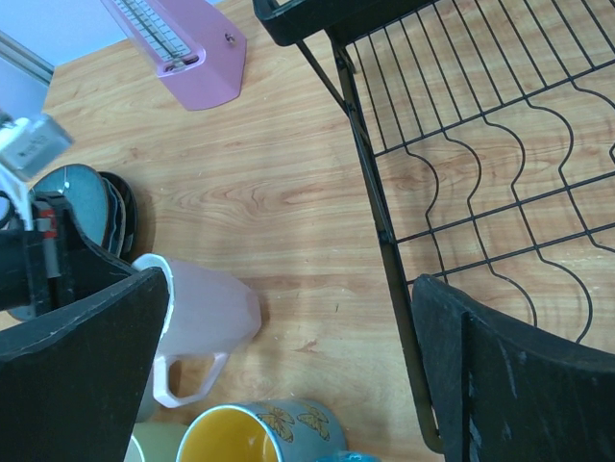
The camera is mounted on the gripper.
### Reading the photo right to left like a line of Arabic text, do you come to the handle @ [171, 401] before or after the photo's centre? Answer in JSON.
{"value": "after"}

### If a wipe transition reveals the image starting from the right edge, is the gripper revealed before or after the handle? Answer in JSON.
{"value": "before"}

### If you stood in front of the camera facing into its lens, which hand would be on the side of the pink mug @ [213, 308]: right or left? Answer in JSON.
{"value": "right"}

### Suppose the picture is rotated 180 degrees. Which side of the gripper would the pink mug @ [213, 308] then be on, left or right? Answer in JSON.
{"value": "right"}

